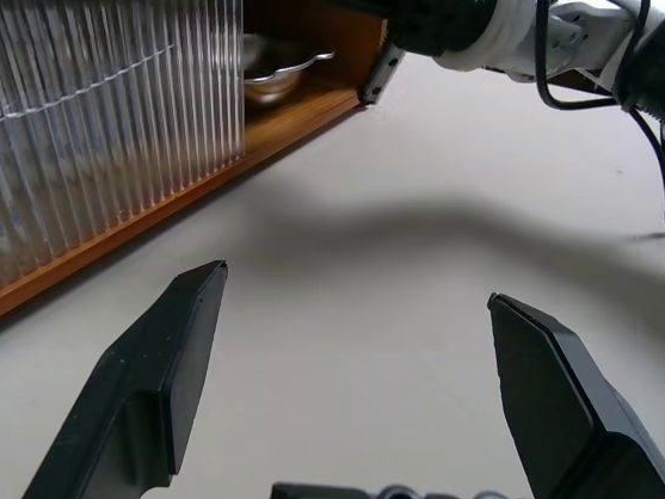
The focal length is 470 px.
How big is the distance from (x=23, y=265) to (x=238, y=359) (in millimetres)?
116

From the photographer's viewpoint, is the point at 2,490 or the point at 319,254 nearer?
the point at 2,490

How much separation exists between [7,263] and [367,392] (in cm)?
18.0

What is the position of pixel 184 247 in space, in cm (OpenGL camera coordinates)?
(-9.0, 0.1, -28.6)

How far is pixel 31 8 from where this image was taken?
0.616ft

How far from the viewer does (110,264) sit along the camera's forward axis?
268 millimetres

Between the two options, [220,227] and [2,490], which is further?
[220,227]

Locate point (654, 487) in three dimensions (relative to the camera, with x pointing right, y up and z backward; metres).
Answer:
(0.045, -0.033, -0.064)

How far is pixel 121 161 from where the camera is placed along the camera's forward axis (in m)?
0.25

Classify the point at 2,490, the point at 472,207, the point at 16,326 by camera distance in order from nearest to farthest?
the point at 2,490 → the point at 16,326 → the point at 472,207

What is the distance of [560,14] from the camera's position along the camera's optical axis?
263 mm

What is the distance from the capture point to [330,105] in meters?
0.44

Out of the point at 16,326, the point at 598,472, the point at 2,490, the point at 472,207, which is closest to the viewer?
the point at 598,472

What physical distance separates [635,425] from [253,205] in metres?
0.28

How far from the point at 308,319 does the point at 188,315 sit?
171 millimetres

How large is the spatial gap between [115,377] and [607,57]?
0.32 meters

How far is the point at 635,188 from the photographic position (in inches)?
15.78

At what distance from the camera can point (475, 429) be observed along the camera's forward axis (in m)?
0.20

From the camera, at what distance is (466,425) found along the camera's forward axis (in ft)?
0.67

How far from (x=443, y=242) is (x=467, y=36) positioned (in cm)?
12.7

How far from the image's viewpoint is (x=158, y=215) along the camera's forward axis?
11.26 inches

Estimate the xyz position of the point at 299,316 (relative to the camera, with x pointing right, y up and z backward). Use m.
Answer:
(-0.018, -0.036, -0.250)

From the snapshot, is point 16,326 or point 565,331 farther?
point 16,326
